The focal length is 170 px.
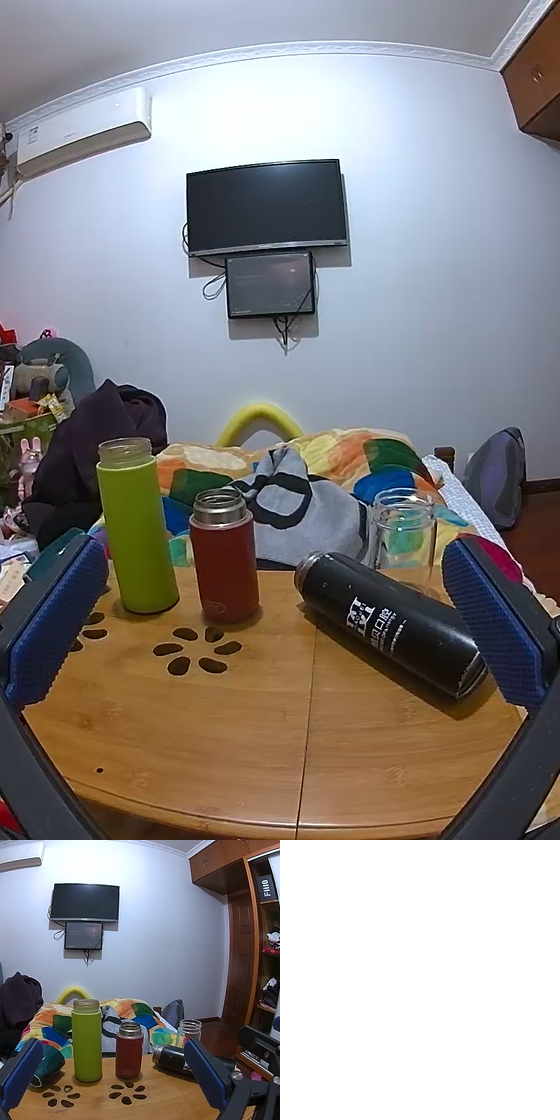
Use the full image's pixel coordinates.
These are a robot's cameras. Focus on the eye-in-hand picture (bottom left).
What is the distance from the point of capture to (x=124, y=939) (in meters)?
1.889

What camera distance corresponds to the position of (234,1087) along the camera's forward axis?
0.201ft

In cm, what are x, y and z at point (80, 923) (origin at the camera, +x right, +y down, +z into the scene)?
(-60.9, -61.7, 164.7)

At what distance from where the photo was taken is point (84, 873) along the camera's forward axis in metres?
1.621

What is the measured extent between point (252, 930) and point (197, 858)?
124.9 cm

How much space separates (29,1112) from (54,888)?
1.953 metres

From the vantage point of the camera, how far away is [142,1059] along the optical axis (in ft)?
1.438

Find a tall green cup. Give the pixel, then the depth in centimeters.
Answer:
(86, 1040), 30.9 centimeters

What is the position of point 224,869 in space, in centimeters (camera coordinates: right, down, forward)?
(106.6, -131.6, 152.0)

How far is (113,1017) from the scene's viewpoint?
0.747 m

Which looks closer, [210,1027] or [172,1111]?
[172,1111]

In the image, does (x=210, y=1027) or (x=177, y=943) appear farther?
(x=210, y=1027)

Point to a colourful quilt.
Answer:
(131,1017)

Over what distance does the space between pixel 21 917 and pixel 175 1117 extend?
6.795 feet

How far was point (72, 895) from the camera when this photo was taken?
5.158ft

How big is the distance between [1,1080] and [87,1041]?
273mm

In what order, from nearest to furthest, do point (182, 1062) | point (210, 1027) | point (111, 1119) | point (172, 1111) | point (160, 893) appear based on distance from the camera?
point (111, 1119)
point (172, 1111)
point (182, 1062)
point (160, 893)
point (210, 1027)

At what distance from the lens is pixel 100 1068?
0.329m

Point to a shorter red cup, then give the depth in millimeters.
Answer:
[129,1050], 335 millimeters

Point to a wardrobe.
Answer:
(279, 950)

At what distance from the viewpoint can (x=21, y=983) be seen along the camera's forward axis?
2.761ft
